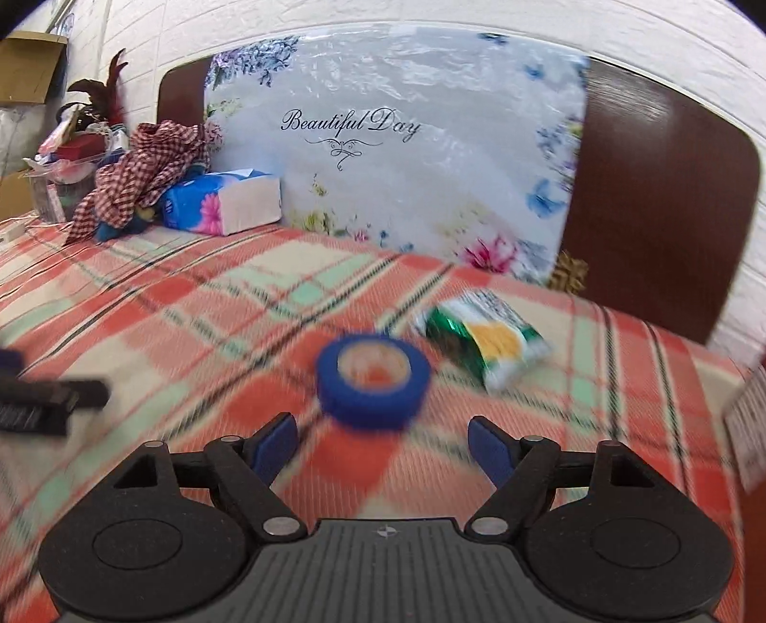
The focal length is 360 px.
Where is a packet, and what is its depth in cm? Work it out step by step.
Location: (477, 329)
Edges: (443, 301), (523, 370)
Size in pixels = √((523 − 443)² + (370 − 301)²) = 106 px
Actual size ≈ 6.4 cm
Depth = focal length × actual size / size in pixels = 360 × 6.4 / 106 = 21.7 cm
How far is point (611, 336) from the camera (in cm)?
25.1
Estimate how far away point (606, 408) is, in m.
0.186
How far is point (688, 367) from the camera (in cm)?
22.1
